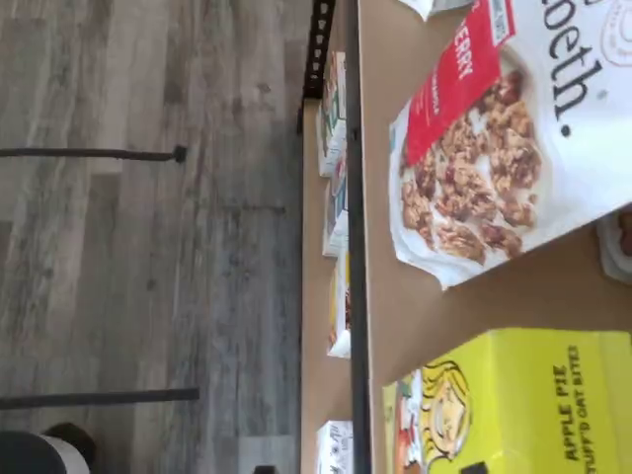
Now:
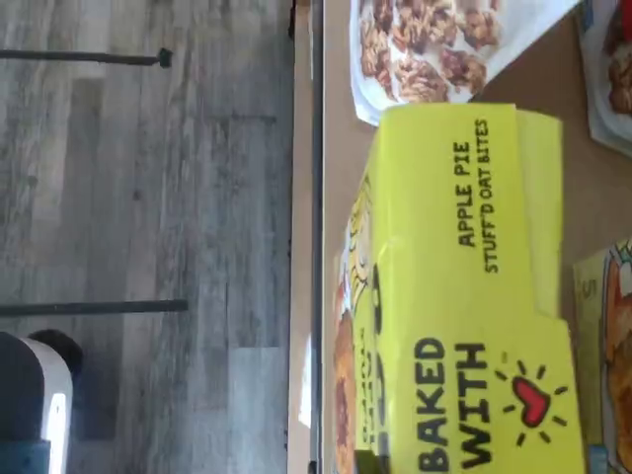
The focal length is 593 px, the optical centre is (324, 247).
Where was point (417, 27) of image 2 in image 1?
[459, 202]
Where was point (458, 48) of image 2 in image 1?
[497, 224]
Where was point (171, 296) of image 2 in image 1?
[182, 385]
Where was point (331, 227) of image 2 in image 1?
[378, 360]
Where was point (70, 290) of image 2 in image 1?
[83, 381]
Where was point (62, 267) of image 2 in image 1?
[76, 357]
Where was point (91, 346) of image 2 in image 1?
[102, 437]
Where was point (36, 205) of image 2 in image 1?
[52, 296]
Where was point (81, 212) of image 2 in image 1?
[96, 302]
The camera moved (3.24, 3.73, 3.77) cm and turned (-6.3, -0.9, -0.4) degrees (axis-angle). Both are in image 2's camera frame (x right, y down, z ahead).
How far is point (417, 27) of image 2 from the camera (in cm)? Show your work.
Same point in image 1: (459, 202)
Lens distortion: small
Without the rotation = (459, 202) rotated by (6.3, 0.9, 0.4) degrees = (471, 136)
Disparity in y = 136 - 27 = 109 px
Pixels from centre = 136 - 247 = -111 px
Depth = (focal length * move down - pixels from centre * move ahead) / disparity = (593 * 3.73 - (-111) * 3.77) / 109 = (2211.89 - (-418.47)) / 109 = 2630.36 / 109 = 24.1 cm
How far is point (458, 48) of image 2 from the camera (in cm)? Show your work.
Same point in image 1: (497, 224)
Lens distortion: small
Without the rotation = (497, 224) rotated by (6.3, 0.9, 0.4) degrees = (509, 159)
Disparity in y = 159 - 48 = 111 px
Pixels from centre = 159 - 247 = -88 px
Depth = (focal length * move down - pixels from centre * move ahead) / disparity = (593 * 3.73 - (-88) * 3.77) / 111 = (2211.89 - (-331.76)) / 111 = 2543.65 / 111 = 22.9 cm
